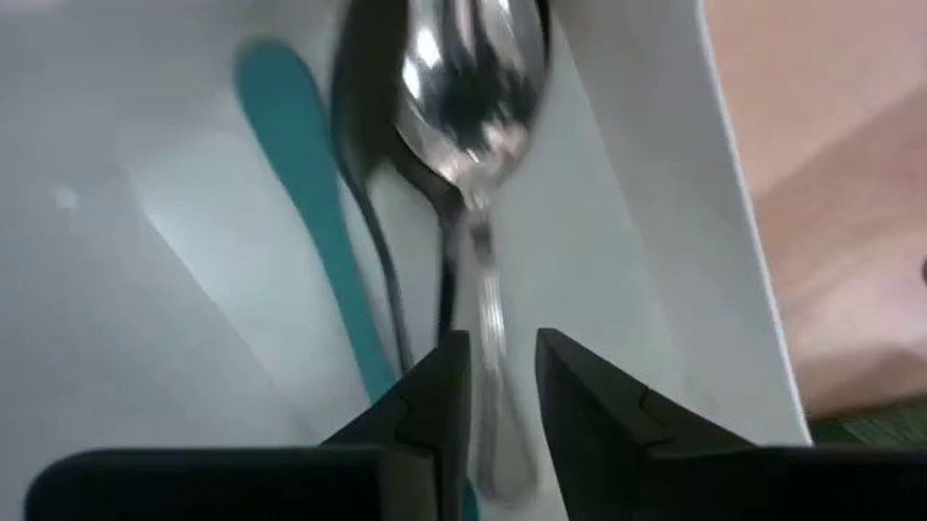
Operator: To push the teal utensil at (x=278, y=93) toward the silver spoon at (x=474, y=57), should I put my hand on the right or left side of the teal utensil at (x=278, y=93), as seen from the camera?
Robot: left
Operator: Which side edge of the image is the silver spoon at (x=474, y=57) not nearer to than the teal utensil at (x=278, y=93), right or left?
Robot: left
